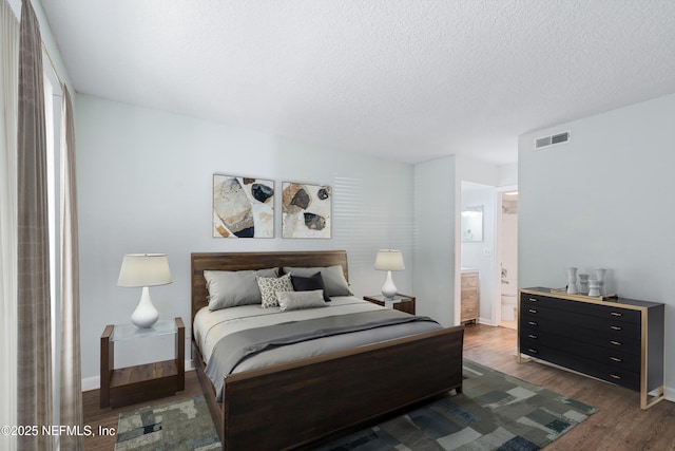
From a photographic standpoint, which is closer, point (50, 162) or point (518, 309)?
point (50, 162)

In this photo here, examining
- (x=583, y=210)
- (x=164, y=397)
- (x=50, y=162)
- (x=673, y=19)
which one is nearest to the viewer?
(x=673, y=19)

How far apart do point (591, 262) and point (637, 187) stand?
806 millimetres

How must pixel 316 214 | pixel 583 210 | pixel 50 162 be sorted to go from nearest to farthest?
1. pixel 50 162
2. pixel 583 210
3. pixel 316 214

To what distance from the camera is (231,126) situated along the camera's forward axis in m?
3.71

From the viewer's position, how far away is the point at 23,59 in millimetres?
1133

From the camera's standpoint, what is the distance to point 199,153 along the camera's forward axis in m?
3.52

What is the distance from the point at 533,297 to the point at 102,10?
4.24m

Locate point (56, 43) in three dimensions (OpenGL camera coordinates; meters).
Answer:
(-1.86, 1.20, -2.19)

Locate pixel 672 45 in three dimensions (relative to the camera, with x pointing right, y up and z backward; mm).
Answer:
(2122, 1136, -2094)

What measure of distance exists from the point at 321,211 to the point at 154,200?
1.93 metres

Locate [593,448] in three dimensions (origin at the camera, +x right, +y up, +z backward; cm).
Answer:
(166, -145, -215)

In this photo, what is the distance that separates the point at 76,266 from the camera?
6.97ft

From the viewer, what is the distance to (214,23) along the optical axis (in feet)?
6.41

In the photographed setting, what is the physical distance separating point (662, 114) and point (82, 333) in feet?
17.9

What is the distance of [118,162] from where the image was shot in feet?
10.2

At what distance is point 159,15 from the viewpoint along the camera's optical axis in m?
1.88

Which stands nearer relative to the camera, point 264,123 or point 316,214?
point 264,123

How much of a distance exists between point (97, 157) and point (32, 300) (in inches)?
95.1

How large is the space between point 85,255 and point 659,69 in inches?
190

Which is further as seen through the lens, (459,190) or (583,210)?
(459,190)

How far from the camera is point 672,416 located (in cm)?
256

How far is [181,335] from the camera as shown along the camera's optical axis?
2.80 metres
